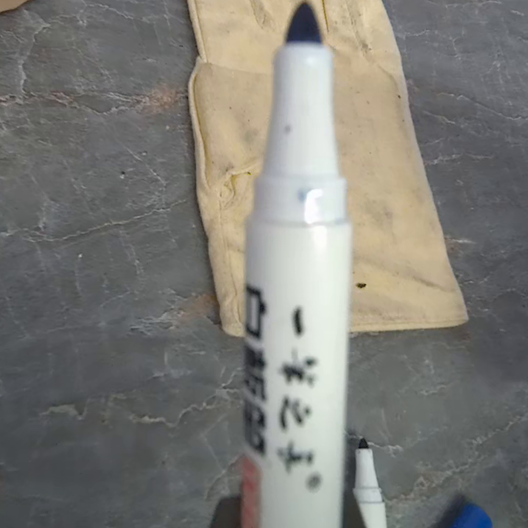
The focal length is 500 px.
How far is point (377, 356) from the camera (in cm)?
23.7
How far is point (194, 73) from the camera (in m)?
0.249
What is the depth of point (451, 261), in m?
0.276
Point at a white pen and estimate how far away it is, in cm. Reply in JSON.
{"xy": [296, 283], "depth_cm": 5.5}
